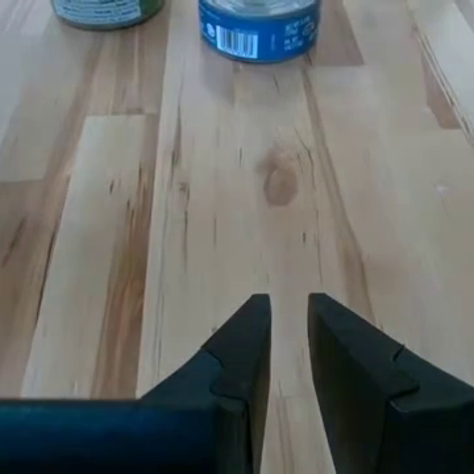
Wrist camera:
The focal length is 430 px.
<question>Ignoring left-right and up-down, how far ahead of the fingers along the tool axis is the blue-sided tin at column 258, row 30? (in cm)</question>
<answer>19</answer>
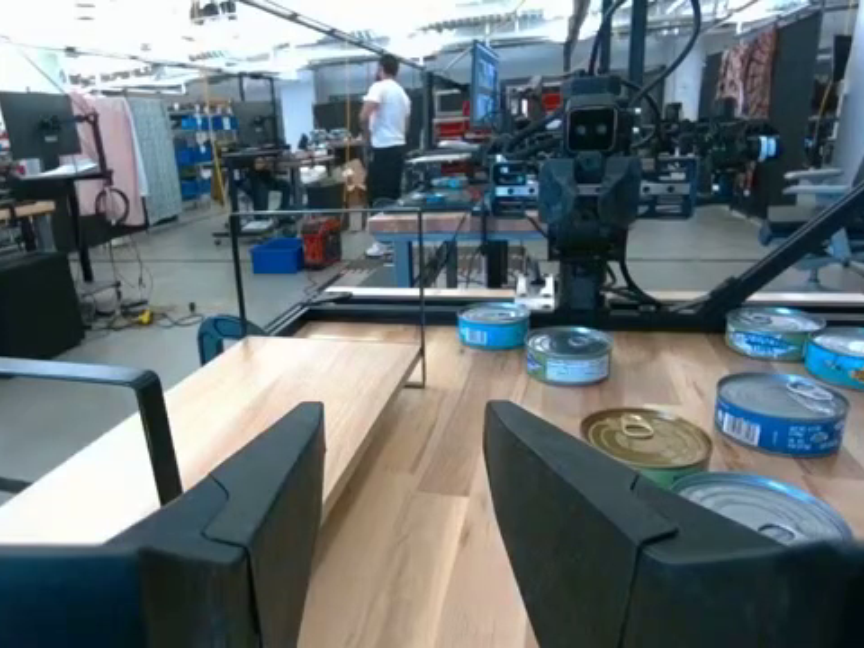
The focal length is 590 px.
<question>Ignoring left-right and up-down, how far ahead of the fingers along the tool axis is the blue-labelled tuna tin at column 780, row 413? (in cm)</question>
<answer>28</answer>
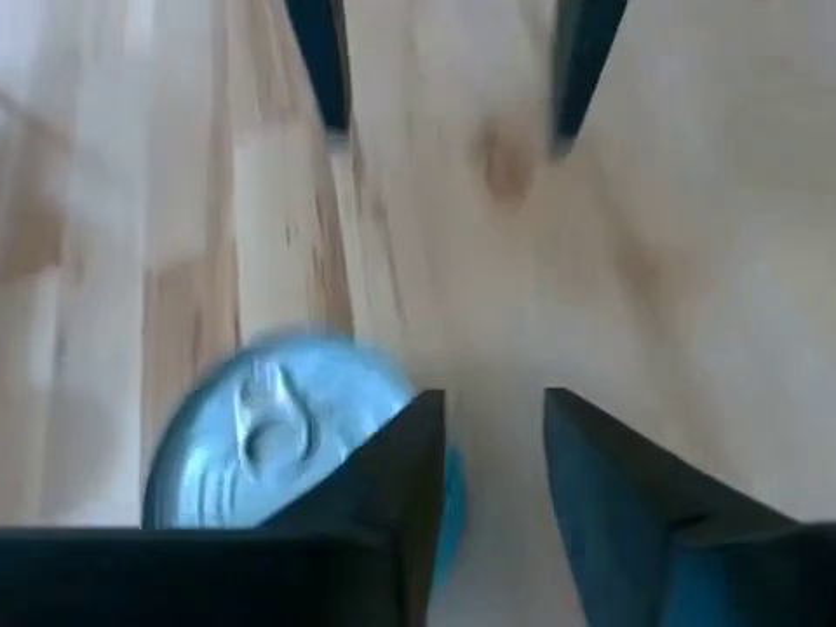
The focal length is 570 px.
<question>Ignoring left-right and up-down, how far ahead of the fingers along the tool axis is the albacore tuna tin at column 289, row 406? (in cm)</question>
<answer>4</answer>
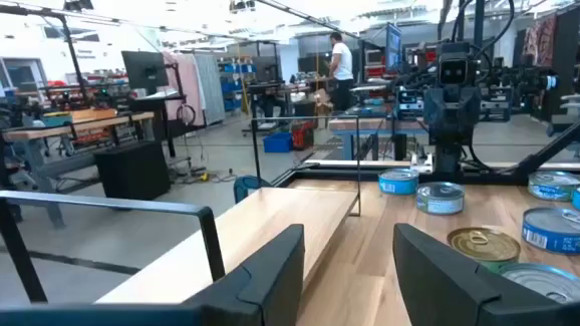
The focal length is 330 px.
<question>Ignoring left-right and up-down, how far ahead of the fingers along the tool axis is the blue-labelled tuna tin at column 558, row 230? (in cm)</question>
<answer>28</answer>
